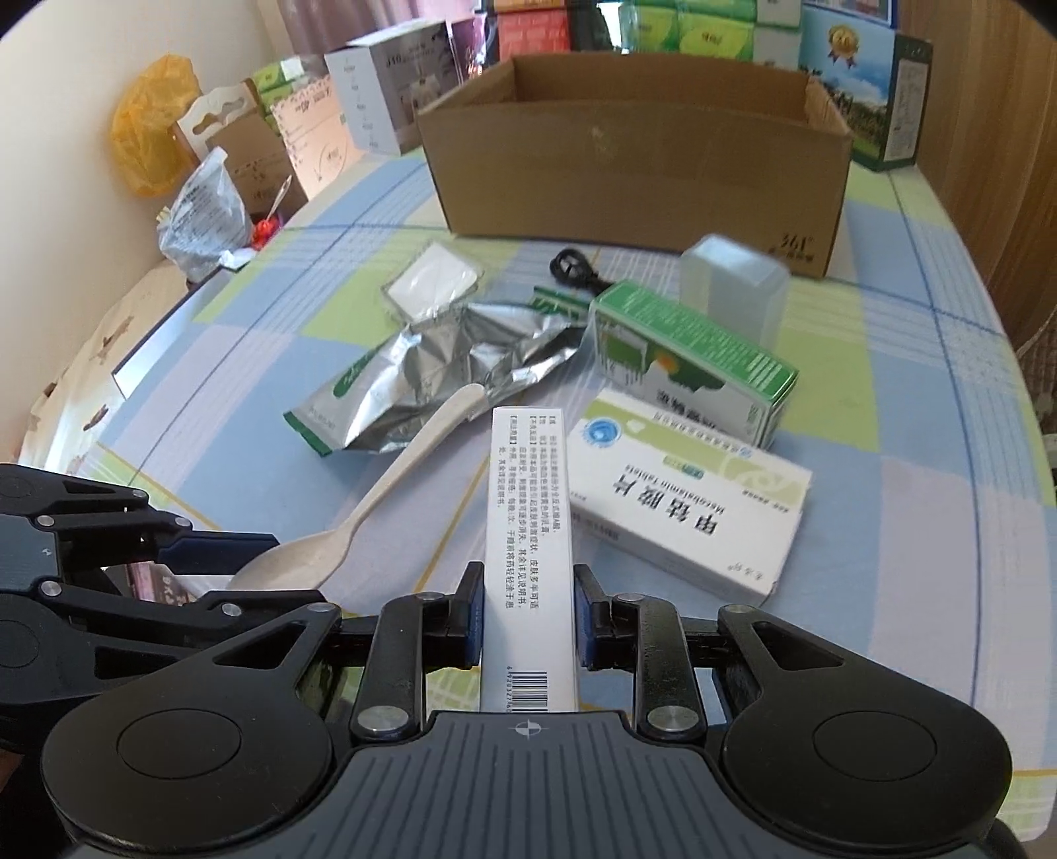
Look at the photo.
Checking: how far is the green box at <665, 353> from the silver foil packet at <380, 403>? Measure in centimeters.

15.0cm

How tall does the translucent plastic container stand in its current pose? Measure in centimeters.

8.3cm

